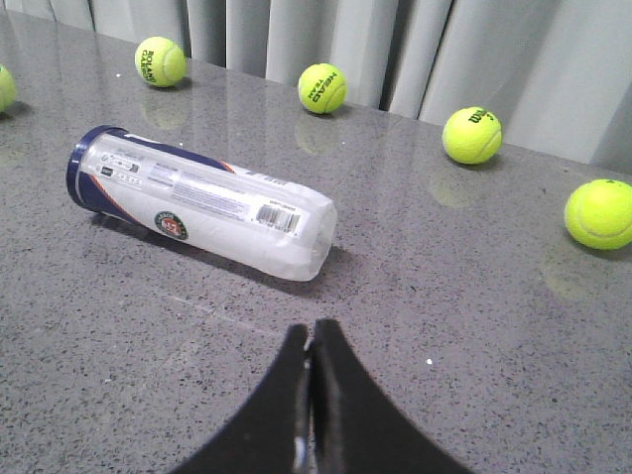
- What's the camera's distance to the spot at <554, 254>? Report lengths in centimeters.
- Approximately 46.9 cm
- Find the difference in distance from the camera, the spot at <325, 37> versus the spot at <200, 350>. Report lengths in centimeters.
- Approximately 39.9 cm
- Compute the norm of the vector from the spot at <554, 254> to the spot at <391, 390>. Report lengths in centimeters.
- Approximately 24.4 cm
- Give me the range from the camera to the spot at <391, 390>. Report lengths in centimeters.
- Approximately 32.3 cm
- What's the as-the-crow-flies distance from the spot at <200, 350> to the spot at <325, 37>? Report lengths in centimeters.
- Approximately 55.6 cm
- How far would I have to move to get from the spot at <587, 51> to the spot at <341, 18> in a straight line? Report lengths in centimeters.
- Approximately 31.9 cm
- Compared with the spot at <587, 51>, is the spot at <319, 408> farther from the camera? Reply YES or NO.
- NO
